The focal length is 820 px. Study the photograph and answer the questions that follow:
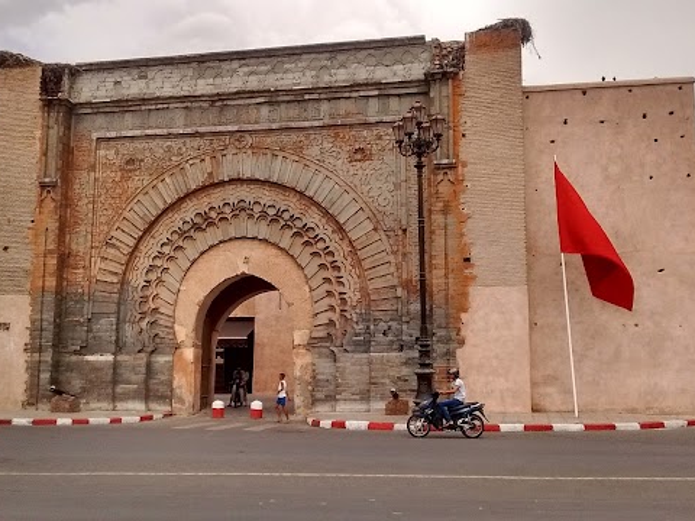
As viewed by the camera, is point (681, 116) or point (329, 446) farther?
point (681, 116)

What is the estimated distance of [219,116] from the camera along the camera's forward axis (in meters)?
15.6

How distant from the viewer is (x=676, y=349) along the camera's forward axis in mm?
13966

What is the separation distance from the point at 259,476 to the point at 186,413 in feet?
29.3

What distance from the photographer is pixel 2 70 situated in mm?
16222

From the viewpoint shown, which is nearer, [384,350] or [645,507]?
[645,507]

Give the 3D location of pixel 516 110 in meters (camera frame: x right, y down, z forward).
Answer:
(2.96, -2.63, 14.52)

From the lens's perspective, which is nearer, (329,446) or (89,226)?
(329,446)

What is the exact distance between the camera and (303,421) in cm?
1389

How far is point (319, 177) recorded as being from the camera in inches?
593

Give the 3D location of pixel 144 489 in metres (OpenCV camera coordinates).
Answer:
(-1.44, 1.62, 5.80)

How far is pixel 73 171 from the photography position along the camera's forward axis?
15.9m

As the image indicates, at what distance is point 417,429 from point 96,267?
7.83 meters

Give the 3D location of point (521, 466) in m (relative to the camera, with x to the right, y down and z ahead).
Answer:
(1.51, 1.79, 7.19)

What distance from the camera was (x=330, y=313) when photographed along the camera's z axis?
14.8 m

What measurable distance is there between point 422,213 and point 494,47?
4274 millimetres

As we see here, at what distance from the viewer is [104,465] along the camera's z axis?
23.7ft

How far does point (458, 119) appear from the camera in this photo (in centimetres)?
1463

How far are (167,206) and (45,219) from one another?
7.68 feet

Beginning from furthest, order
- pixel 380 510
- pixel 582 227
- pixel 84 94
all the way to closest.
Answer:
pixel 84 94, pixel 582 227, pixel 380 510

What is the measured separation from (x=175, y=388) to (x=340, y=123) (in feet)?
18.8

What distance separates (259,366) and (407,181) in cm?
1548

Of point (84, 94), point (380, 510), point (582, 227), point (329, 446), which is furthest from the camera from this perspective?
point (84, 94)
